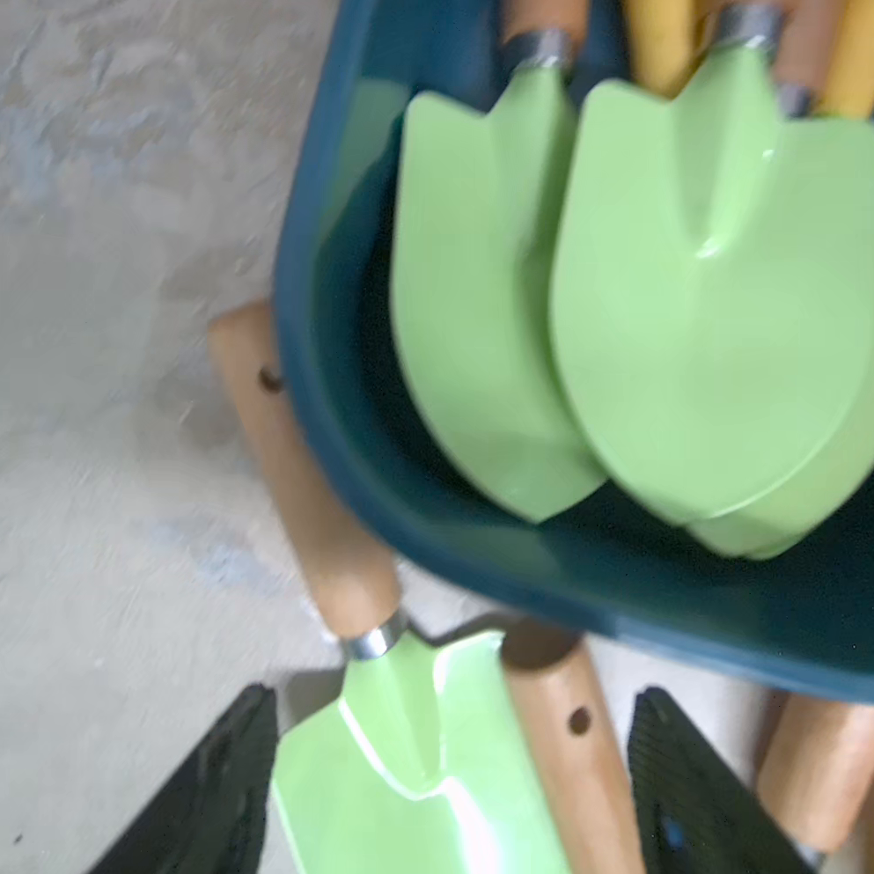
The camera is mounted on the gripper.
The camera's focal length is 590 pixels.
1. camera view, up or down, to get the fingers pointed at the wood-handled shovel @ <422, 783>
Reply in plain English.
That's a move down.
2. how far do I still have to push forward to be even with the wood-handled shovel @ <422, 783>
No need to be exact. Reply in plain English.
Around 36 millimetres forward.
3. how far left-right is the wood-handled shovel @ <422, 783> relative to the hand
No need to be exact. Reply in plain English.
Approximately 12 millimetres left.
